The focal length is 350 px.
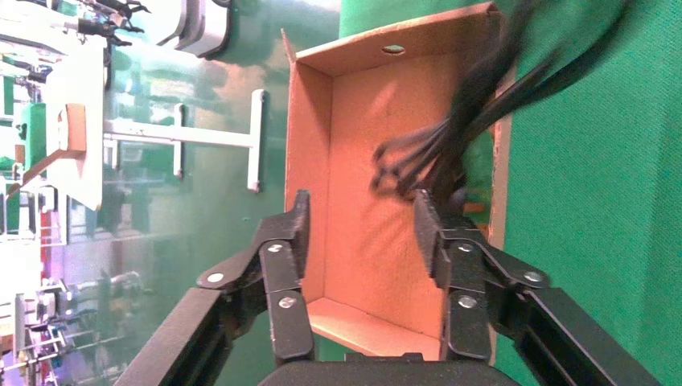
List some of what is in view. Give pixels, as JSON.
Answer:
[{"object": "power cord", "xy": [466, 121]}]

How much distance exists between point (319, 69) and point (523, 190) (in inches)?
7.95

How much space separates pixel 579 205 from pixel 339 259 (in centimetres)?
20.7

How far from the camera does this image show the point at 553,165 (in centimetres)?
23.4

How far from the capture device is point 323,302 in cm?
35.1

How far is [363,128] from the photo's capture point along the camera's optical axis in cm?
32.3

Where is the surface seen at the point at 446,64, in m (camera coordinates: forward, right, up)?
(0.267, 0.080, 0.102)

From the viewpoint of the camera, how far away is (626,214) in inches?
8.24

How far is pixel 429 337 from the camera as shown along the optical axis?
29.1 cm

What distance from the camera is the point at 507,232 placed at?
10.00 inches

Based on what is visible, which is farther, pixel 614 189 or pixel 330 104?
pixel 330 104

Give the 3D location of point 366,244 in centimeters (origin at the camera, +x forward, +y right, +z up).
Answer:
(33.1, 2.3, -4.5)

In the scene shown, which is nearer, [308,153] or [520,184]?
[520,184]

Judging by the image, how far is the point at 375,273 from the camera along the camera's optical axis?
0.325 m

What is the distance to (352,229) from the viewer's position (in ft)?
1.117

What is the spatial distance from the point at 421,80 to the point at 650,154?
0.516ft

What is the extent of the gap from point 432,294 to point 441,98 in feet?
0.521
